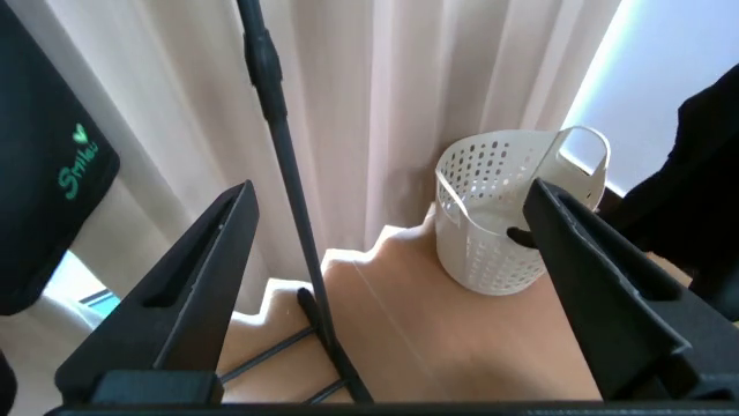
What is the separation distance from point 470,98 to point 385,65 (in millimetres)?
311

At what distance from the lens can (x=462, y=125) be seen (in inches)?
39.91

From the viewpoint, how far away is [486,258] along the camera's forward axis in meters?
0.914

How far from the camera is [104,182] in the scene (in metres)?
0.542

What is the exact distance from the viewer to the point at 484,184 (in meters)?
1.190

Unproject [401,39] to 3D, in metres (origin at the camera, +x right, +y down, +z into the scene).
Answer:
(0.072, -0.332, 0.748)

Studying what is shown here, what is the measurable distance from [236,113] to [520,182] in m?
0.864

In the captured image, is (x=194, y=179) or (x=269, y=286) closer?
(x=194, y=179)

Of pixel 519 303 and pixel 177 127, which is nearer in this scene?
pixel 177 127

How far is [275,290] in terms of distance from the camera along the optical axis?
1.119 m

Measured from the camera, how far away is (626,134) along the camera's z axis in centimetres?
111.6

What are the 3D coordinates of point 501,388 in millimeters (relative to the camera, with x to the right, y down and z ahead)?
(336, 445, 923)

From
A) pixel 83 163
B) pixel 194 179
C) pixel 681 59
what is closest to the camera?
pixel 83 163

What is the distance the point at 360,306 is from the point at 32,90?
85.5 cm

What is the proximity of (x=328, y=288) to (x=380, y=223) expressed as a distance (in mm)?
247

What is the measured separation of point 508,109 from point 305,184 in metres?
0.609

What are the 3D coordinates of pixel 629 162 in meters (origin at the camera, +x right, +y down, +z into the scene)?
(0.807, -0.138, 1.141)

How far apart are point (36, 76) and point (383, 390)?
2.913ft

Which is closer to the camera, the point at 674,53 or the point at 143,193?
the point at 143,193

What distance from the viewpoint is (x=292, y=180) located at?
1.639 ft

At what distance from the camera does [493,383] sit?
93.1cm

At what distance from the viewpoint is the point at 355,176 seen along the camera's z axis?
921 mm

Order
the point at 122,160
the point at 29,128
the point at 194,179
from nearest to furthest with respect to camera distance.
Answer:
the point at 29,128, the point at 122,160, the point at 194,179
